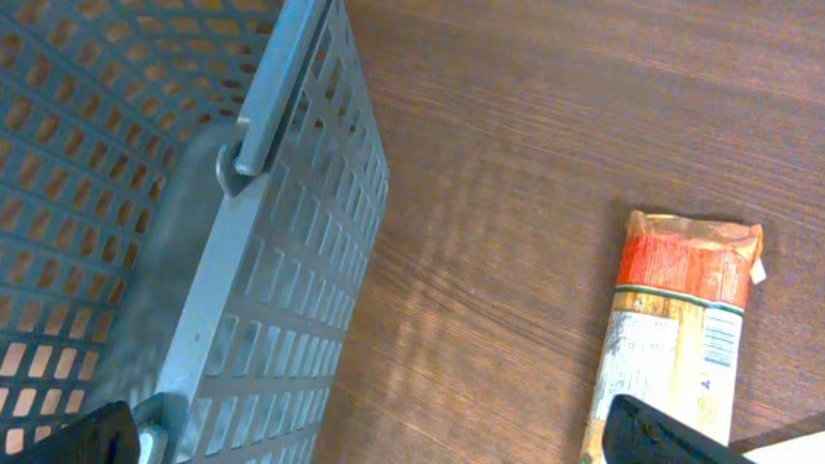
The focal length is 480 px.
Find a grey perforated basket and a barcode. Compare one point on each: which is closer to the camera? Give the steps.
Grey perforated basket: pixel (111, 109), depth ≈ 40.4 cm
Barcode: pixel (721, 322), depth ≈ 32.9 cm
Depths: 32.9 < 40.4
Closer to the camera: barcode
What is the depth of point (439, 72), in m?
0.485
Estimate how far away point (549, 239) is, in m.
0.409
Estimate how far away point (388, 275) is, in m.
0.440
